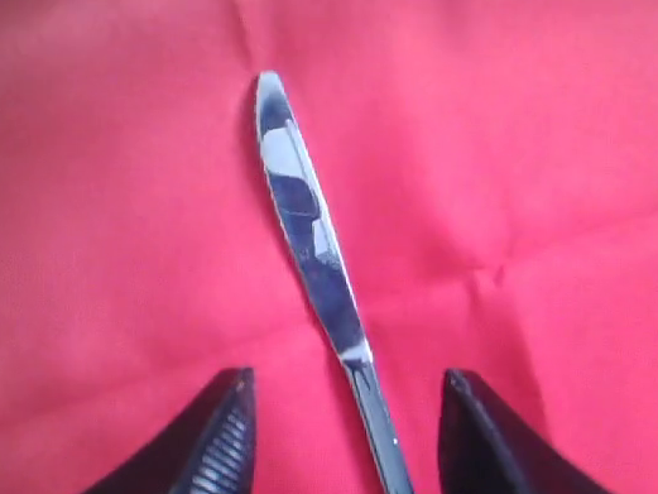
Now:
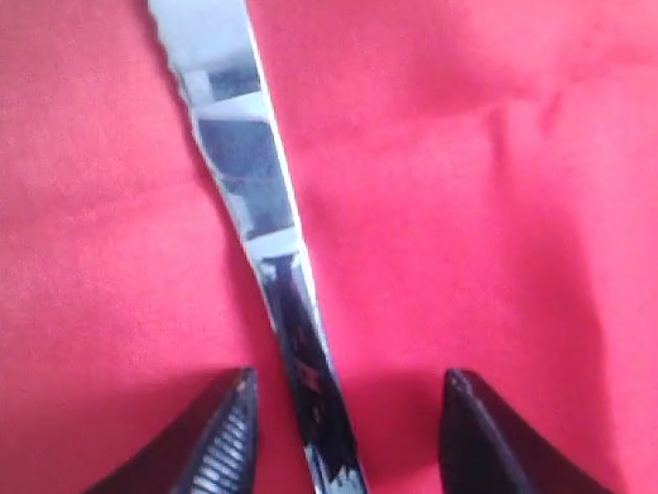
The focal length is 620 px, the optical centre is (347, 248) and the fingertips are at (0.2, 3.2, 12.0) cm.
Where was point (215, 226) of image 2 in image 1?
[321, 348]
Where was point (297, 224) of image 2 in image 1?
[366, 342]
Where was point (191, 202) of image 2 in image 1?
[307, 335]
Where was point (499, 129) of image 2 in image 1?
[472, 289]
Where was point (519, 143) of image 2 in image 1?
[483, 294]
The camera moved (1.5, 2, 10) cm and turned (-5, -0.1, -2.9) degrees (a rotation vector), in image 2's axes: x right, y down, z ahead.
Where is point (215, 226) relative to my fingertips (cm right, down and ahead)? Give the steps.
Match in image 1: (321, 348)
Lens distortion: small
With the camera's turn undone = (321, 348) rotated by (5, 0.1, 2.9) degrees = (319, 292)
Disparity in x = 319 - 215 = 104 px
Pixels from centre = 319 - 347 = -28 px
Depth = (focal length * move right - pixels from centre * move ahead) / disparity = (620 * 1.5 - (-28) * 10) / 104 = (930 - (-280)) / 104 = 1210 / 104 = 11.6 cm
Right of the camera = (x - centre x) * depth / focal length = (215 - 347) * 11.6 / 620 = -2.5 cm
Down from the camera = (y - centre y) * depth / focal length = (226 - 248) * 11.6 / 620 = -0.4 cm
From the fingertips = (right, down, depth) - fingertips = (-2.5, -0.4, 11.6) - (0.2, 3.2, 12.0) = (-2.7, -3.6, -0.4) cm
Between the fingers? no
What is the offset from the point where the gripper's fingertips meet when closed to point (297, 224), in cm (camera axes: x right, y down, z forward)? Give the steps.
Match in image 1: (366, 342)
Lens distortion: small
With the camera's turn undone = (366, 342) rotated by (5, 0.1, 2.9) degrees = (364, 288)
Disparity in x = 364 - 297 = 67 px
Pixels from centre = 364 - 347 = 17 px
Depth = (focal length * move right - pixels from centre * move ahead) / disparity = (620 * 1.5 - 17 * 10) / 67 = (930 - 170) / 67 = 760 / 67 = 11.3 cm
Right of the camera = (x - centre x) * depth / focal length = (297 - 347) * 11.3 / 620 = -0.9 cm
Down from the camera = (y - centre y) * depth / focal length = (224 - 248) * 11.3 / 620 = -0.4 cm
From the fingertips = (right, down, depth) - fingertips = (-0.9, -0.4, 11.3) - (0.2, 3.2, 12.0) = (-1.1, -3.6, -0.7) cm
Between the fingers? no
